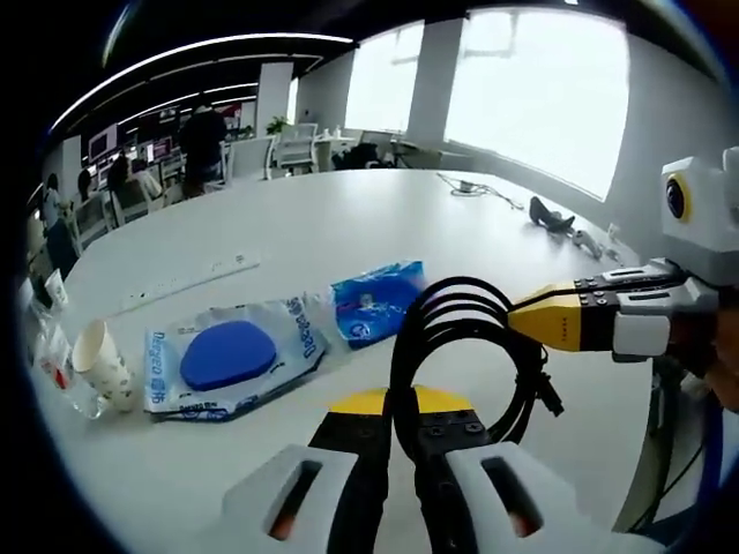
Could you figure out which of the blue packet at <375, 300> and the white table at <346, 219> is farther away?
The white table.
How far from the camera would you say the spot at pixel <477, 135> is? Roughly is fine.
2.0 metres.
Work out how far the spot at pixel <293, 118> is from the white table at <346, 219>. Roughly is fine.
6.1 metres.
How far does the blue packet at <375, 300> sit from the spot at pixel <532, 102>? Roughly is fine.
2.3 metres.
Give me the depth of the spot at pixel <361, 270>. Roughly is fine.
0.4 metres.
The spot at pixel <532, 102>: how much farther than the spot at pixel <299, 284>? Roughly is fine.
1.1 metres.
Find which of the spot at pixel <321, 112> and the spot at pixel <435, 134> lies farther from the camera.
The spot at pixel <321, 112>.
